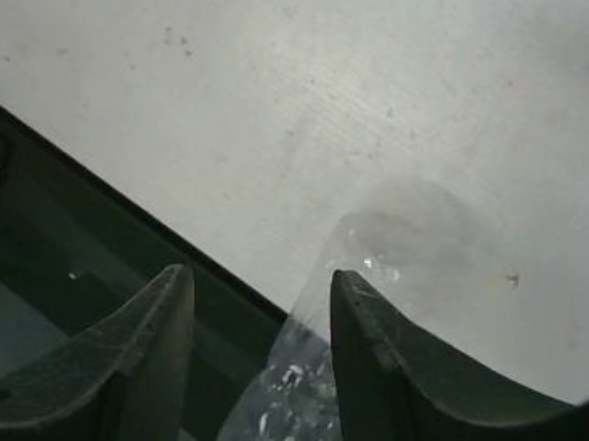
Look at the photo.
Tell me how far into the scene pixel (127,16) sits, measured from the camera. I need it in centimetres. 39.2
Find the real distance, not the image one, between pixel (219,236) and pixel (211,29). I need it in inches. 5.2
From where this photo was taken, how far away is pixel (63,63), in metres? 0.423
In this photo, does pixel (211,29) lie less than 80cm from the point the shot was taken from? Yes
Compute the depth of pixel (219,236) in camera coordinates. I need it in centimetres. 41.8
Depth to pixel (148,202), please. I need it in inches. 17.0
